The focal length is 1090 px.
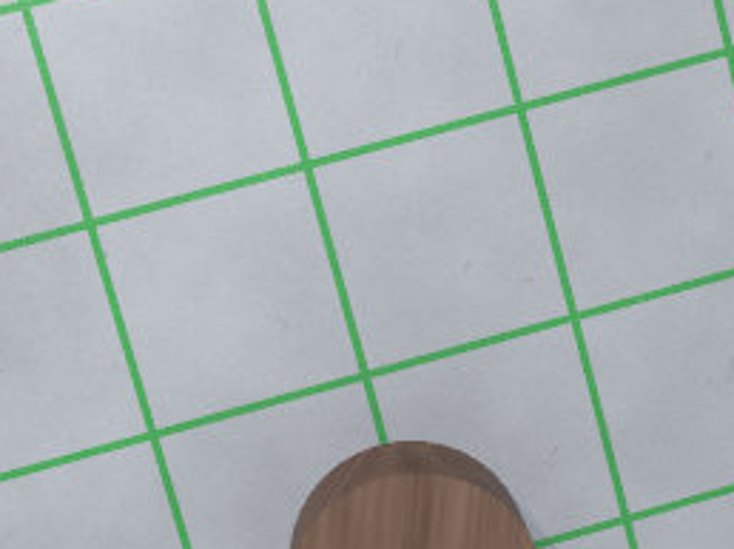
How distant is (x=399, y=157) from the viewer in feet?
0.691

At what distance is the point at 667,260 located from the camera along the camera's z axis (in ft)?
0.703

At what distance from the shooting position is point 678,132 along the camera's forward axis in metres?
0.211

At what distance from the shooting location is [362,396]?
0.217 m

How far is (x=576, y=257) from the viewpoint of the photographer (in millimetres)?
214

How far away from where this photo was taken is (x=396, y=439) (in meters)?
0.218

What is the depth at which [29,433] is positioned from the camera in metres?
0.217
